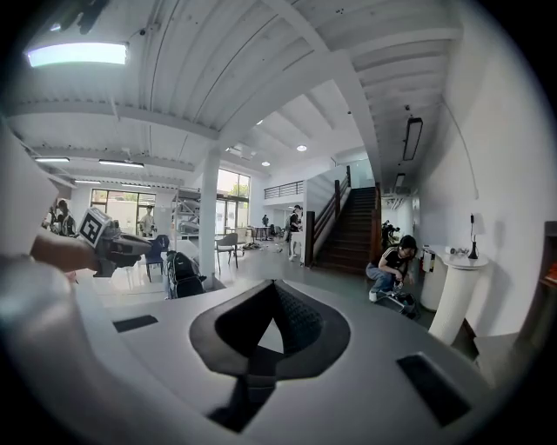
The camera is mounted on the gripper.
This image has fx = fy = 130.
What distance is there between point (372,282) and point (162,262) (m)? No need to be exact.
They're about 4.27 m apart.
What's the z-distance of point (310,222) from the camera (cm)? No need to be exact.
It's 289 cm away.
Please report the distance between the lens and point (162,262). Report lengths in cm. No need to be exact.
234 cm.
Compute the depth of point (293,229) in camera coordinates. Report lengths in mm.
Roughly 3852 mm.
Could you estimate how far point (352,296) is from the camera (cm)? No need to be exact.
Roughly 161 cm.
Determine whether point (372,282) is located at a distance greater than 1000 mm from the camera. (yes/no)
yes
